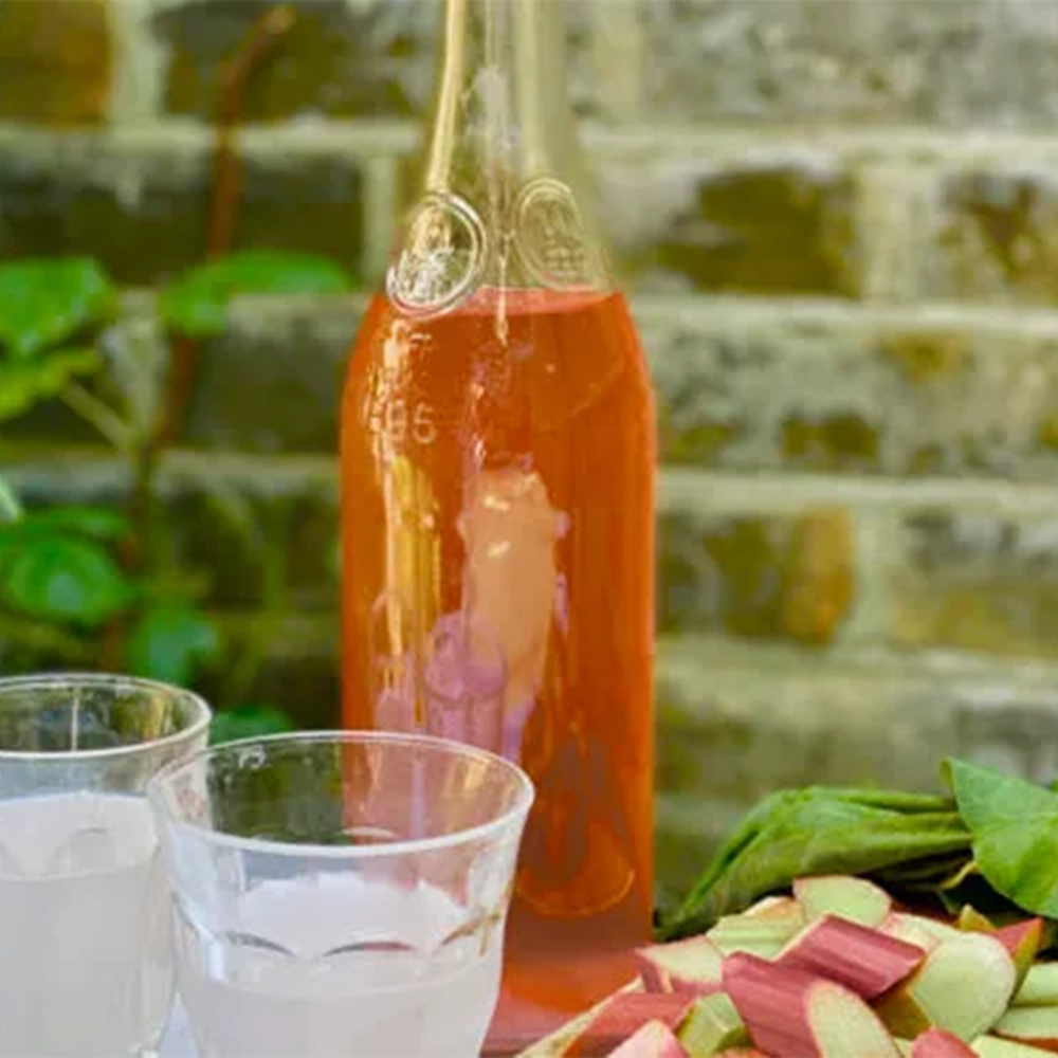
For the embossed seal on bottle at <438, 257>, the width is 2.3 cm.
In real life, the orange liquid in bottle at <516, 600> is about 19.3 cm long.
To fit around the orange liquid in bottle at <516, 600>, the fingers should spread 8.2 cm.
